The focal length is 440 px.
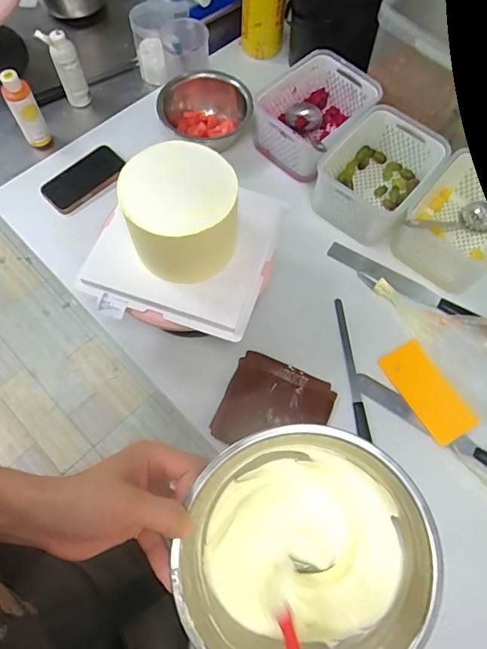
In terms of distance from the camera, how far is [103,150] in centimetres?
81.5

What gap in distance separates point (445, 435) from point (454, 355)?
0.401ft

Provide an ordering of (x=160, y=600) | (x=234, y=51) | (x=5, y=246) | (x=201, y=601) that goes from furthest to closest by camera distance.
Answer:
(x=5, y=246), (x=234, y=51), (x=160, y=600), (x=201, y=601)

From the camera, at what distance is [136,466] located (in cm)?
32.8

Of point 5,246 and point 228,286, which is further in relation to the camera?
point 5,246

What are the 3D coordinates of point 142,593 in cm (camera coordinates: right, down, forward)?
(-10.6, 28.4, 46.4)

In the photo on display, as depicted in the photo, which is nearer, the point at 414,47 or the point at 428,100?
the point at 414,47

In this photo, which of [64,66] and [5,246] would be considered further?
[5,246]

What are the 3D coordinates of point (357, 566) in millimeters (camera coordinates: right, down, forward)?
(93, 196, 357)

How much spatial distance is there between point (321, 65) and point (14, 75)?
0.529m

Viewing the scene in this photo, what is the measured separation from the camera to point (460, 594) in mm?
593

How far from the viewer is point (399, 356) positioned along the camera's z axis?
0.692 m

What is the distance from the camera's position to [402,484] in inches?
12.96

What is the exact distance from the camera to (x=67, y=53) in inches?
30.93

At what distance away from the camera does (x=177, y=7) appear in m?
0.876

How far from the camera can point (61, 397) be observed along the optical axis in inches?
57.27

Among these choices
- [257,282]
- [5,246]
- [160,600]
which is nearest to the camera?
[160,600]

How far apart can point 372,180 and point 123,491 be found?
0.709 meters

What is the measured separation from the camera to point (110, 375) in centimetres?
147.8

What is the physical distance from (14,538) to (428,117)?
0.857m

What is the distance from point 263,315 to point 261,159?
12.52 inches

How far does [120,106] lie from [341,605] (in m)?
0.907

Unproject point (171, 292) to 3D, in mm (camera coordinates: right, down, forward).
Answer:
(-92, -41, 559)
